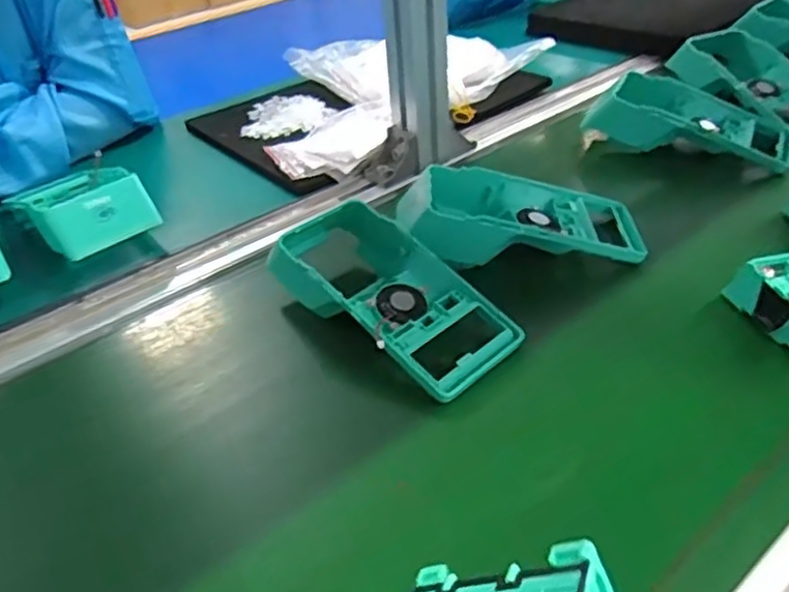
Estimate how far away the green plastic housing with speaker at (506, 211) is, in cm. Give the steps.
Opposite edges: (394, 216), (636, 226)
Real size ≈ 19.2 cm
Apparent size = √((636 - 394)² + (226 - 216)²) = 242 px
Focal length ≈ 690 px
Depth = focal length · real size / apparent size = 690 · 19.2 / 242 = 54.7 cm
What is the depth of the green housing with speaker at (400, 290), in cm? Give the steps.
Opposite edges: (301, 225), (487, 373)
Real size ≈ 16.4 cm
Apparent size = √((487 - 301)² + (373 - 225)²) = 238 px
Depth = focal length · real size / apparent size = 690 · 16.4 / 238 = 47.5 cm
